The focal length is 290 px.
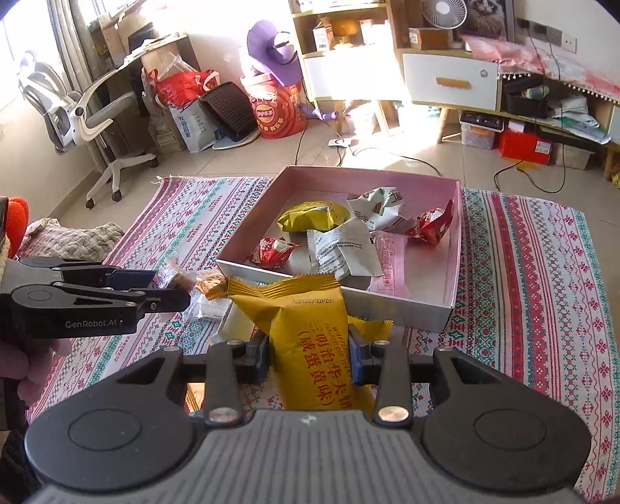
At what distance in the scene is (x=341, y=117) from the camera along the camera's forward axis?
3.797 ft

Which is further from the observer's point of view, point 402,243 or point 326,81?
point 326,81

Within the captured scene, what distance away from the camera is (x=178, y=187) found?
0.552 meters

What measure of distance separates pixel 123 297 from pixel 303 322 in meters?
0.121

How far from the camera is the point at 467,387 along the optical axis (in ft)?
0.201

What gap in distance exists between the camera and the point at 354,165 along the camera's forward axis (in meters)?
1.050

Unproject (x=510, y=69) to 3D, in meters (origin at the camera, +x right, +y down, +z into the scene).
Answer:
(0.716, -0.687, 0.646)

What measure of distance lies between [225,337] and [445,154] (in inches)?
42.99

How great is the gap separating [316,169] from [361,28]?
97.2 centimetres

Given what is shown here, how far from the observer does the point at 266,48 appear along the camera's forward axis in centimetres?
97.9

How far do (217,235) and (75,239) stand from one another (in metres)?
0.347

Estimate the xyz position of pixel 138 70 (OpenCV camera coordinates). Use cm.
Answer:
(-100.8, -115.6, 121.0)

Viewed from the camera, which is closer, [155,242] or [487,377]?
[487,377]

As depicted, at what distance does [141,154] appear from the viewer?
1586mm

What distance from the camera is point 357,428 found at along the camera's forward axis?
0.052 meters

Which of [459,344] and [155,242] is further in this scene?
[155,242]

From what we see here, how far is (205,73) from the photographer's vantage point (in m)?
1.295
